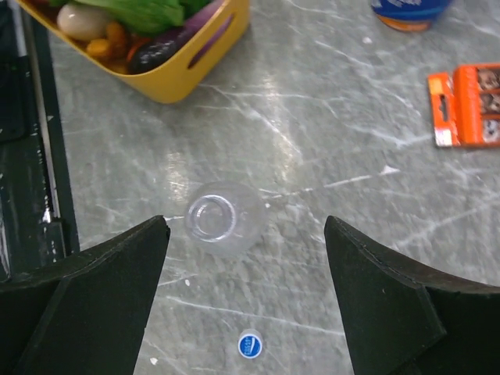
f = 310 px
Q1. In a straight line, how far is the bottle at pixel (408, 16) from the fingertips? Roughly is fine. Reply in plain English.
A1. 38 cm from the fingertips.

